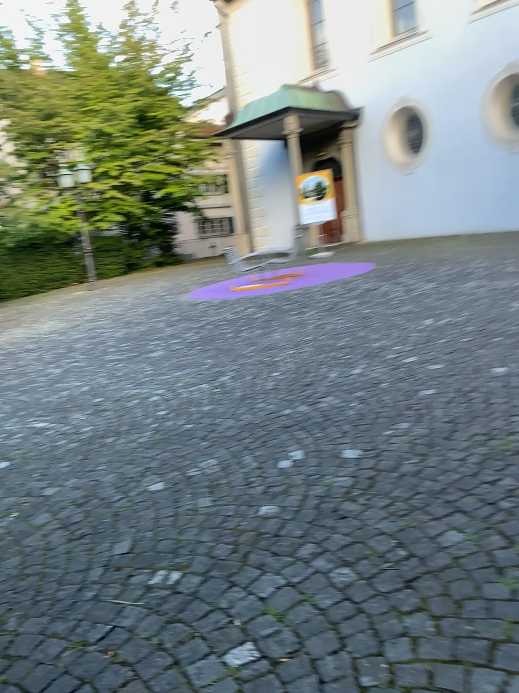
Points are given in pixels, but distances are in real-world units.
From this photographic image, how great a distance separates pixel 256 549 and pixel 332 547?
0.31 m

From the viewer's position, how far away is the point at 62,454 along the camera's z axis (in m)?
3.83

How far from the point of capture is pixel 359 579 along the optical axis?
1997 millimetres

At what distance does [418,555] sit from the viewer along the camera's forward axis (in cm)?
207

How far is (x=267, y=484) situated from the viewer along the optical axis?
113 inches

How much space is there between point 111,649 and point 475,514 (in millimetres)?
1427

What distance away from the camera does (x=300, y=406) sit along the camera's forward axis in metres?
3.92

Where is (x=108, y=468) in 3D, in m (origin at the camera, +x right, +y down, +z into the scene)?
(-0.90, 0.78, 3.45)

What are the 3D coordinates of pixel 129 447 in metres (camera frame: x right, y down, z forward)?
(-0.84, 0.70, 3.74)

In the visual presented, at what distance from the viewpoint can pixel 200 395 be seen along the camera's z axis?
454 centimetres

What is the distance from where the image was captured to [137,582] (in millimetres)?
2244

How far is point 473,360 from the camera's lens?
13.9ft

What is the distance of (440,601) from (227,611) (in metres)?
0.71

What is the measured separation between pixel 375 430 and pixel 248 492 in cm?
90

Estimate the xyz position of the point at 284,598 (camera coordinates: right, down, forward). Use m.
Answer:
(0.09, 0.89, 1.98)

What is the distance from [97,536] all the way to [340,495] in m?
1.14

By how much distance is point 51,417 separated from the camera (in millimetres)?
4719

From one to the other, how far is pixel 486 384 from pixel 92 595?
2.66m

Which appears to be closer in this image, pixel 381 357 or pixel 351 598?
pixel 351 598
